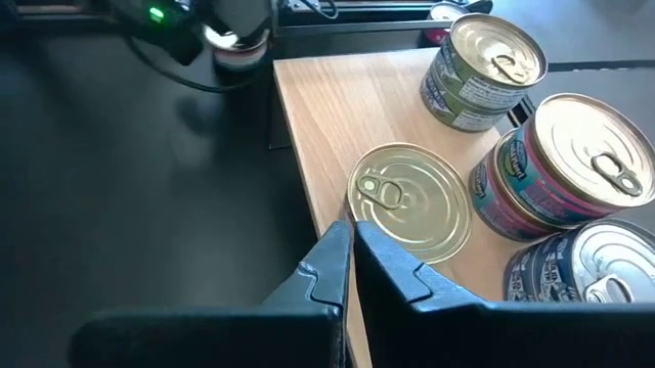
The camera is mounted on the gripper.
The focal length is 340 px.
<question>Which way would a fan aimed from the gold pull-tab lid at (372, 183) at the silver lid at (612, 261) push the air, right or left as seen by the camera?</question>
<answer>right</answer>
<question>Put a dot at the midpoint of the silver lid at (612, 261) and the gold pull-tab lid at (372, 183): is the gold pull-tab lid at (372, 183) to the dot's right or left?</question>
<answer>left</answer>
